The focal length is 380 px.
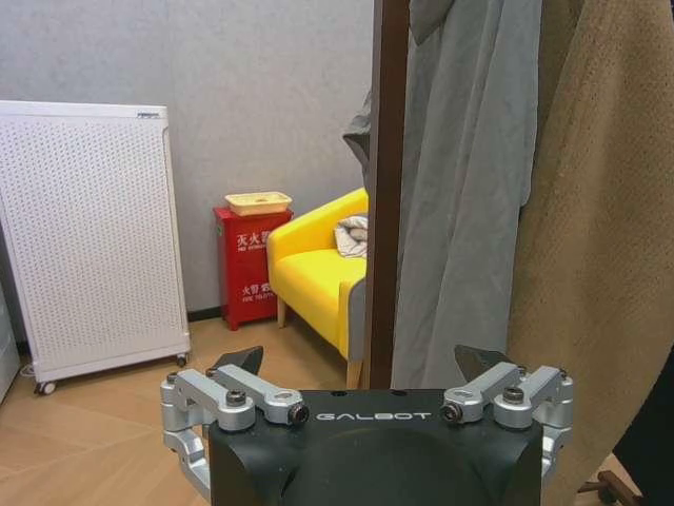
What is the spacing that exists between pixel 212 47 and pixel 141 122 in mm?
553

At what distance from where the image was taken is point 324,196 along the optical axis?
2136mm

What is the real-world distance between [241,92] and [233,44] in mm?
206

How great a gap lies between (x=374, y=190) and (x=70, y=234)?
1.253m

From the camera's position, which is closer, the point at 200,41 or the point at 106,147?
the point at 106,147

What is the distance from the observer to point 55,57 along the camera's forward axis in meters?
1.528

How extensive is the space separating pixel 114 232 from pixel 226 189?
1.957 feet

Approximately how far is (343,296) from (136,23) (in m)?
1.434

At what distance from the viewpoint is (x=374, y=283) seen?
2.627ft

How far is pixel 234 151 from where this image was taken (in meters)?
1.878

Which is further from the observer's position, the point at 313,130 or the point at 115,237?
the point at 313,130

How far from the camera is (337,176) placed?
2.130m

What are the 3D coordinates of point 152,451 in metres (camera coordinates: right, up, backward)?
(-0.605, -0.693, -1.283)

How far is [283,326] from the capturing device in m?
2.017

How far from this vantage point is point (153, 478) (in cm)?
119.2

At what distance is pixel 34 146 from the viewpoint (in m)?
1.295

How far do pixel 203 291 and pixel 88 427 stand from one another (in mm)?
825

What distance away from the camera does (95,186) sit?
140.9 cm

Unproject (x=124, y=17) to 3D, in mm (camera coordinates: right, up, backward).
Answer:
(-855, 964, -1571)

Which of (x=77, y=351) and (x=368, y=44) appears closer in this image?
(x=77, y=351)

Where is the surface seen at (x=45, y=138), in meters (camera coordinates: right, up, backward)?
(-0.984, 0.381, -1.305)
